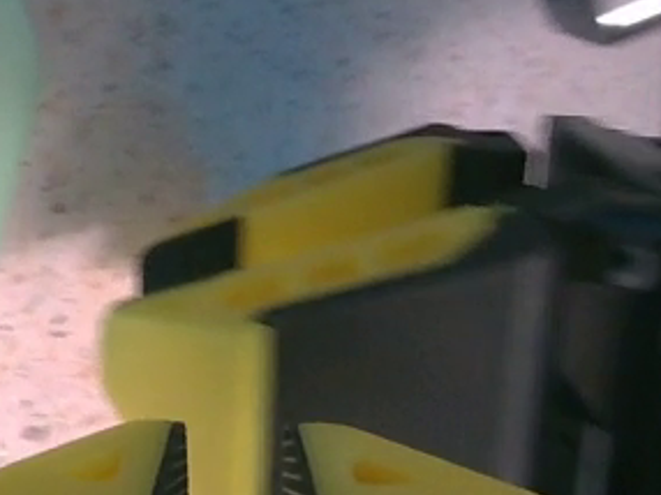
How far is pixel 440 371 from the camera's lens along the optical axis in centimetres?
11.8

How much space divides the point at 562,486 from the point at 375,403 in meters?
0.030

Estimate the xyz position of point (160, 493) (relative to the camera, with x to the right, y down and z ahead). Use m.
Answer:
(-0.015, 0.021, 0.078)

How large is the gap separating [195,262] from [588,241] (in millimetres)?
77

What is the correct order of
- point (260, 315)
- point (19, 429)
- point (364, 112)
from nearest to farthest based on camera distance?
point (260, 315), point (19, 429), point (364, 112)

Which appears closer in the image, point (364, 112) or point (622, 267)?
point (622, 267)

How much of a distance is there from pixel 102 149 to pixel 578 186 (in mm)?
93

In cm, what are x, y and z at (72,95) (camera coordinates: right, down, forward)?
(-5.0, -2.9, 16.8)

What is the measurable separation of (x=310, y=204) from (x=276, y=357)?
56mm

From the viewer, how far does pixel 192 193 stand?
0.198m

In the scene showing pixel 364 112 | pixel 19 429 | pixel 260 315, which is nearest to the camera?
pixel 260 315

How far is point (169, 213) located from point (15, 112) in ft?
0.148

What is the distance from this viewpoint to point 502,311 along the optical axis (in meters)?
0.116

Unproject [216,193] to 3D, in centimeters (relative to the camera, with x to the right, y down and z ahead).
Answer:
(-2.6, -1.2, 20.4)

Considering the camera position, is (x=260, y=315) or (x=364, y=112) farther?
(x=364, y=112)

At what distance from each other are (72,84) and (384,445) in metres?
0.110

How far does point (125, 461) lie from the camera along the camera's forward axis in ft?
0.260

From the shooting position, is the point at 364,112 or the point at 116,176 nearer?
the point at 116,176

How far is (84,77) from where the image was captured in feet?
0.554

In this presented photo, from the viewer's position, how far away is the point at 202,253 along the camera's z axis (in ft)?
0.559

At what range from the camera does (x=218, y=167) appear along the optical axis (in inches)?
7.96

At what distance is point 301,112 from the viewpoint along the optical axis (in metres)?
0.221

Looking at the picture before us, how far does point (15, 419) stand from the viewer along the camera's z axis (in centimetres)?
17.2
